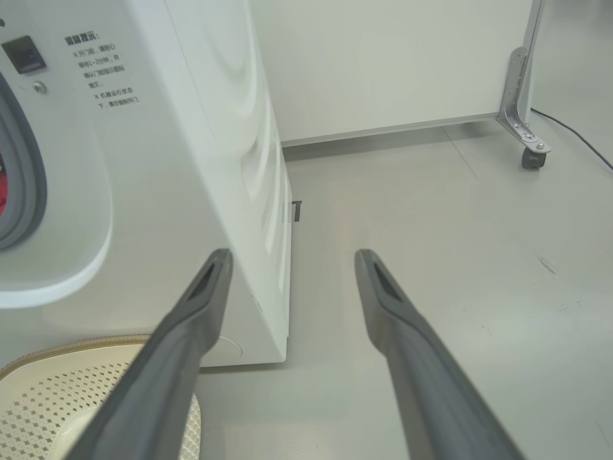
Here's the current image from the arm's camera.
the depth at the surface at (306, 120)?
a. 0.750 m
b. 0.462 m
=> a
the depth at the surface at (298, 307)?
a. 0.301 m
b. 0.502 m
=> b
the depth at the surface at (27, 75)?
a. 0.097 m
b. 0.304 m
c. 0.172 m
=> c
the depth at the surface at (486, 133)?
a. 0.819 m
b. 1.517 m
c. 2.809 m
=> a
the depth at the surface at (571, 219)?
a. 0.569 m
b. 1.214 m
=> a
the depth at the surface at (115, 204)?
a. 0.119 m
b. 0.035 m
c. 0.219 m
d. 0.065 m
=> c
